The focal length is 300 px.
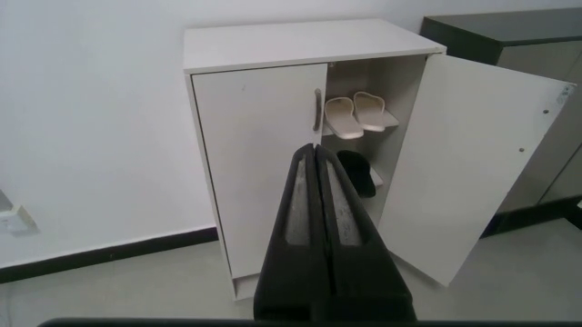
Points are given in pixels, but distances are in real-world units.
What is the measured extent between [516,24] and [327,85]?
47.9 cm

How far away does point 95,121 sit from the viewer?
2.401 feet

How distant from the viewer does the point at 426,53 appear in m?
0.557

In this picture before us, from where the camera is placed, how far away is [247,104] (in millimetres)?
519

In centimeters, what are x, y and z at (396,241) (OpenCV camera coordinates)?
(31.1, 21.8, 87.2)

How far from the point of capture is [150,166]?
33.34 inches

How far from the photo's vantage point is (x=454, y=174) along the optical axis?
66.1 centimetres

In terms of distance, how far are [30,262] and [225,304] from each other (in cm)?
62.4

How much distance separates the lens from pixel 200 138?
52.2cm

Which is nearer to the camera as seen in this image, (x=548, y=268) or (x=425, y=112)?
(x=425, y=112)

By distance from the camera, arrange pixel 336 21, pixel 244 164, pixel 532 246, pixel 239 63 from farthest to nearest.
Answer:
1. pixel 532 246
2. pixel 336 21
3. pixel 244 164
4. pixel 239 63

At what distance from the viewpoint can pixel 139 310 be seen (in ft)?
2.957

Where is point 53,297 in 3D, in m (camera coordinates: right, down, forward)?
(-0.734, 0.407, 0.922)

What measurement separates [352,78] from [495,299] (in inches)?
33.86

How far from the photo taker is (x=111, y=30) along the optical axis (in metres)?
0.633

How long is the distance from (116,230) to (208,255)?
0.303 meters

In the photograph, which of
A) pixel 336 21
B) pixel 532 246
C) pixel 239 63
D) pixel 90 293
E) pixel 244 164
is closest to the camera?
pixel 239 63

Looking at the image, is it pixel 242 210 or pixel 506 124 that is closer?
pixel 506 124

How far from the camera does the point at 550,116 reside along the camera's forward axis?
492mm

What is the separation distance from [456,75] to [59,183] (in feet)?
3.261

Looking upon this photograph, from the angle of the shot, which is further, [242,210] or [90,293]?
[90,293]

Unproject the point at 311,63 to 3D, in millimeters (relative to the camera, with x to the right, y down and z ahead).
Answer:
(36, -177, 512)

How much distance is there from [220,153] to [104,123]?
1.268 ft
